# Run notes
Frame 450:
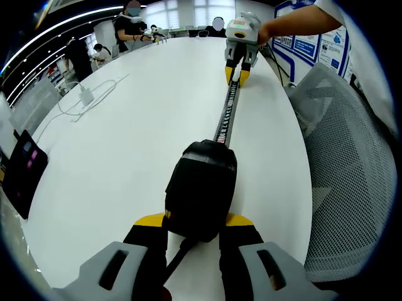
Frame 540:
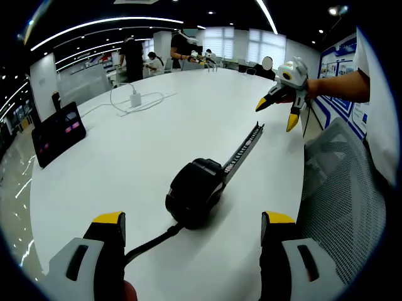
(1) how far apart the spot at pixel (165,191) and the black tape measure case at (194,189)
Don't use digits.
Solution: eleven centimetres
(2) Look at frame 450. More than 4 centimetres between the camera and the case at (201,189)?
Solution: yes
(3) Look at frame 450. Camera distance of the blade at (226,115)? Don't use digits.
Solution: twenty-two centimetres
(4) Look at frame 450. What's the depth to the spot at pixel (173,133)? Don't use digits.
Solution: twenty-two centimetres
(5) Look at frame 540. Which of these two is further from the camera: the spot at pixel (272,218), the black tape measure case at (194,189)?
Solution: the black tape measure case at (194,189)
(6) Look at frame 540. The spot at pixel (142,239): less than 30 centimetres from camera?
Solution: yes
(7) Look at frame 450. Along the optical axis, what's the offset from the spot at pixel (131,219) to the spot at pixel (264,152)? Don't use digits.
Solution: five centimetres
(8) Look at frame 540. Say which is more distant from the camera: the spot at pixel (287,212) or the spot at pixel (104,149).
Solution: the spot at pixel (104,149)
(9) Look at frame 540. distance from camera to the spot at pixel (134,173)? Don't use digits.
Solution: twenty-four centimetres
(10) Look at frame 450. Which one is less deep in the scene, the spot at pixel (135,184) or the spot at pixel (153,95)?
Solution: the spot at pixel (135,184)
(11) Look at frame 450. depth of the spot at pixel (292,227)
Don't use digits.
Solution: twelve centimetres
